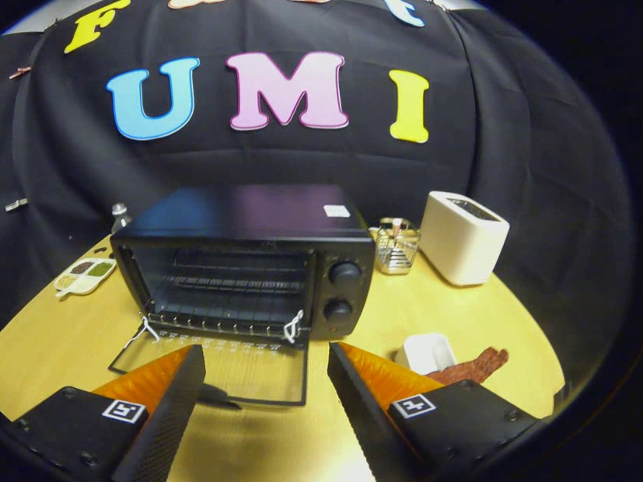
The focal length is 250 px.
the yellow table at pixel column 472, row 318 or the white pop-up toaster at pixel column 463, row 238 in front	The yellow table.
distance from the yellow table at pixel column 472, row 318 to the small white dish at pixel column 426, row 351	155 millimetres.
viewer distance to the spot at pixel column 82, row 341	253 millimetres.
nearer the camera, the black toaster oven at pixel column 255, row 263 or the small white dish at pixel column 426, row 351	The small white dish.
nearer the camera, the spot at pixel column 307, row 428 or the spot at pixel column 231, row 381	The spot at pixel column 307, row 428.
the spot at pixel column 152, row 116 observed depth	554 millimetres.
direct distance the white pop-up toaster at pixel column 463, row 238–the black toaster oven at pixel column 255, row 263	398 millimetres.
